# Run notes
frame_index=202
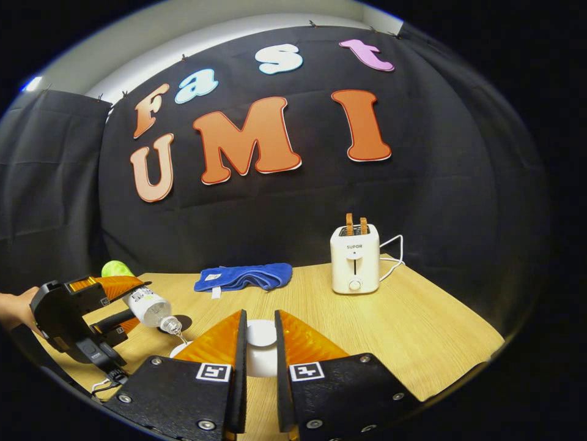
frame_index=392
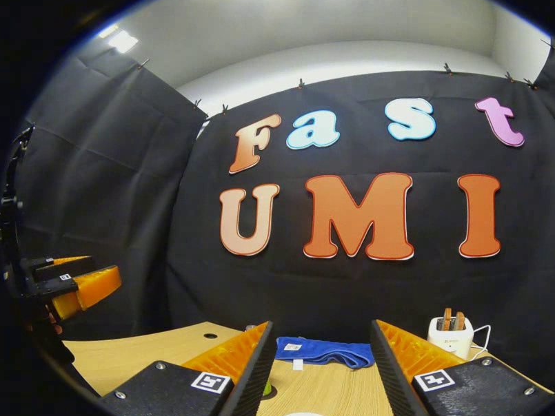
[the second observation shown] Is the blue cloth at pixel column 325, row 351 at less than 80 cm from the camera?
Yes
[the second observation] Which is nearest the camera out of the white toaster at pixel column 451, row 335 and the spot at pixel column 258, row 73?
The white toaster at pixel column 451, row 335
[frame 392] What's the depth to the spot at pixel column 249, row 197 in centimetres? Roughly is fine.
Approximately 87 cm
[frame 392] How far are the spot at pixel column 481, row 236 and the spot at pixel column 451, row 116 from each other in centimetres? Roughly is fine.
Approximately 53 cm
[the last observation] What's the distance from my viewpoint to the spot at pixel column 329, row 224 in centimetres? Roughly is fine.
Approximately 67 cm
